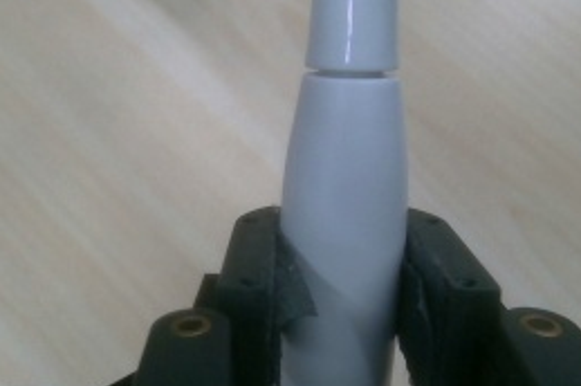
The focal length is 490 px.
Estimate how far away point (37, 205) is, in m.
0.214
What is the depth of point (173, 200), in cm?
21.7
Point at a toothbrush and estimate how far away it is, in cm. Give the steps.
Pixel: (346, 164)
Edge pixels: (281, 212), (404, 213)
Size in pixels = √((404 - 281)² + (213 - 212)²) = 123 px
True size ≈ 2.2 cm
Distance = focal length · true size / size in pixels = 490 · 2.2 / 123 = 8.8 cm
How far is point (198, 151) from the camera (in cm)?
22.3
